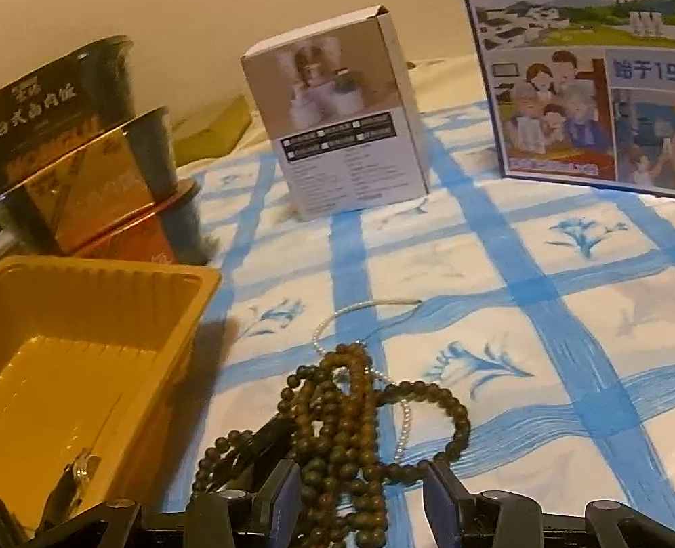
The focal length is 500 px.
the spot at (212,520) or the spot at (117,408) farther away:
the spot at (117,408)
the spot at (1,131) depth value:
15 inches
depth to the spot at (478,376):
10 inches
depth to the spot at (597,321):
11 inches
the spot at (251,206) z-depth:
26 inches
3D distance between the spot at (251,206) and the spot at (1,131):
13 inches
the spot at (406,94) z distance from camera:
19 inches
